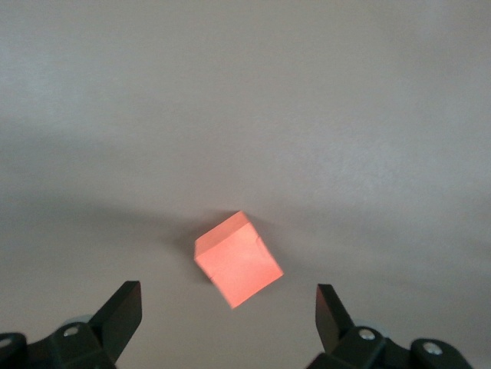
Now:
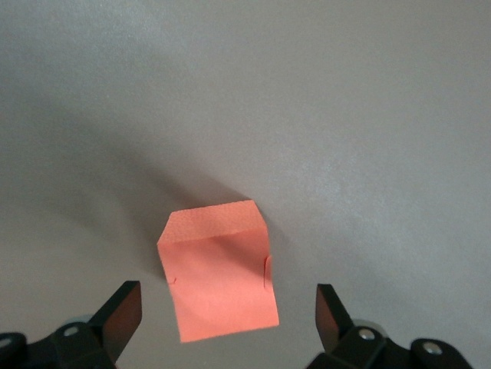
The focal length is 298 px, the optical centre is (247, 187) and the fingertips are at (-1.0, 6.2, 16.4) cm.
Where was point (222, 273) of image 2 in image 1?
[236, 259]
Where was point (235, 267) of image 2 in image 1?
[242, 252]
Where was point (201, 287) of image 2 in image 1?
[228, 273]
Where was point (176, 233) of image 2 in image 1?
[202, 249]
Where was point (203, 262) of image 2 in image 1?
[223, 258]
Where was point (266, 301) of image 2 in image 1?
[269, 264]
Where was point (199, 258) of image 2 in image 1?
[220, 257]
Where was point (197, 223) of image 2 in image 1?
[212, 238]
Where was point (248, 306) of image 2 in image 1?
[260, 271]
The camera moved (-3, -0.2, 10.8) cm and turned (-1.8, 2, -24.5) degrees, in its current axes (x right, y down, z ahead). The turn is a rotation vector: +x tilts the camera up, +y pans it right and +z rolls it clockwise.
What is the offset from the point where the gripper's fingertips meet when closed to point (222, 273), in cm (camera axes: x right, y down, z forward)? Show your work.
Same point in image 1: (236, 259)
Lens distortion: small
Without the rotation = (236, 259) rotated by (1.8, -2, 24.5) degrees = (199, 237)
Parallax in y = 237 - 273 = -36 px
Pixels from centre = 237 - 187 = 50 px
Depth = (focal length · move down - pixels from centre · move ahead) / parallax = (298 · (-0.2) - 50 · 10.8) / (-36) = (-59.6 - 540) / (-36) = -599.6 / (-36) = 16.7 cm
Right of the camera = (x - centre x) · depth / focal length = (222 - 247) · 16.7 / 298 = -1.4 cm
Down from the camera = (y - centre y) · depth / focal length = (273 - 187) · 16.7 / 298 = 4.8 cm
Offset = (right, down, depth) - fingertips = (-1.4, 4.8, 16.7) - (-1.0, 6.2, 16.4) = (-0.4, -1.4, 0.3) cm
Between the fingers? maybe
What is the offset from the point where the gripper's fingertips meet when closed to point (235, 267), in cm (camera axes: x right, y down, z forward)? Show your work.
Same point in image 1: (242, 252)
Lens distortion: small
Without the rotation = (242, 252) rotated by (1.8, -2, 24.5) degrees = (207, 233)
Parallax in y = 233 - 267 = -34 px
Pixels from centre = 233 - 187 = 46 px
Depth = (focal length · move down - pixels from centre · move ahead) / parallax = (298 · (-0.2) - 46 · 10.8) / (-34) = (-59.6 - 496.8) / (-34) = -556.4 / (-34) = 16.4 cm
Right of the camera = (x - centre x) · depth / focal length = (235 - 247) · 16.4 / 298 = -0.7 cm
Down from the camera = (y - centre y) · depth / focal length = (267 - 187) · 16.4 / 298 = 4.4 cm
Offset = (right, down, depth) - fingertips = (-0.7, 4.4, 16.4) - (-1.0, 6.2, 16.4) = (0.3, -1.8, 0.0) cm
Between the fingers? no
